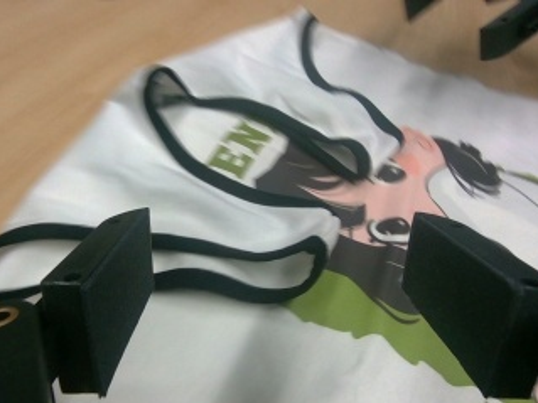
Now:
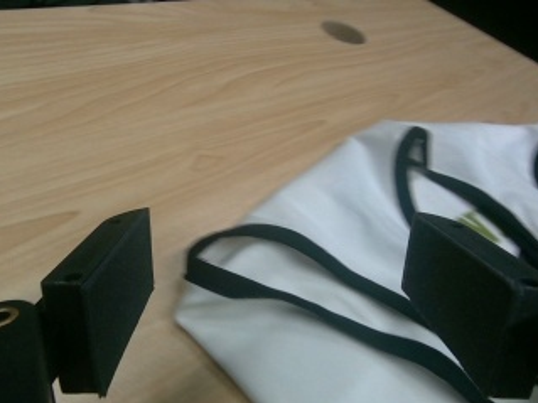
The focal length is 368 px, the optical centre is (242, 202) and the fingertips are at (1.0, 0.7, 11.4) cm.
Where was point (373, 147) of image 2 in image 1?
[128, 102]
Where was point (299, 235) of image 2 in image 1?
[53, 224]
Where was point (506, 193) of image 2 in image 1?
[268, 91]
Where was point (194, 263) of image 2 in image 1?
out of view
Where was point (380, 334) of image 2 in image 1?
[164, 275]
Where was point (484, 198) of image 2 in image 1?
[249, 104]
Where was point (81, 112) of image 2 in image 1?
out of view
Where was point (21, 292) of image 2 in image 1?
out of view
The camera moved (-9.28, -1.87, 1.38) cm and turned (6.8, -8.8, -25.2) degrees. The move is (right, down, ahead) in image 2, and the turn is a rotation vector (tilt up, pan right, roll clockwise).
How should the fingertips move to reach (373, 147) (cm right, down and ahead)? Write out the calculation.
Match in image 1: (128, 102)
Lens distortion: small
Corrected for the turn = (128, 102) rotated by (-6.8, 8.8, 25.2) degrees = (229, 124)
Disparity in x = 229 - 373 = -144 px
Pixels from centre = 229 - 242 = -13 px
Depth = (focal length · move right - pixels from centre · move ahead) / disparity = (368 · (-9.28) - (-13) · 1.38) / (-144) = (-3415.04 - (-17.94)) / (-144) = -3397.1 / (-144) = 23.6 cm
Right of the camera = (x - centre x) · depth / focal length = (373 - 242) · 23.6 / 368 = 8.4 cm
Down from the camera = (y - centre y) · depth / focal length = (147 - 202) · 23.6 / 368 = -3.5 cm
From the fingertips = (right, down, depth) - fingertips = (8.4, -3.5, 23.6) - (1.0, 0.7, 11.4) = (7.4, -4.2, 12.2) cm
If I closed now, would that point be between the fingertips? no
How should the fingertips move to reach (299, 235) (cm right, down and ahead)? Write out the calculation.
Match in image 1: (53, 224)
Lens distortion: small
Corrected for the turn = (53, 224) rotated by (-6.8, 8.8, 25.2) degrees = (117, 198)
Disparity in x = 117 - 299 = -182 px
Pixels from centre = 117 - 242 = -125 px
Depth = (focal length · move right - pixels from centre · move ahead) / disparity = (368 · (-9.28) - (-125) · 1.38) / (-182) = (-3415.04 - (-172.5)) / (-182) = -3242.54 / (-182) = 17.8 cm
Right of the camera = (x - centre x) · depth / focal length = (299 - 242) · 17.8 / 368 = 2.8 cm
Down from the camera = (y - centre y) · depth / focal length = (235 - 202) · 17.8 / 368 = 1.6 cm
From the fingertips = (right, down, depth) - fingertips = (2.8, 1.6, 17.8) - (1.0, 0.7, 11.4) = (1.8, 0.9, 6.4) cm
If I closed now, would that point be between the fingertips? no
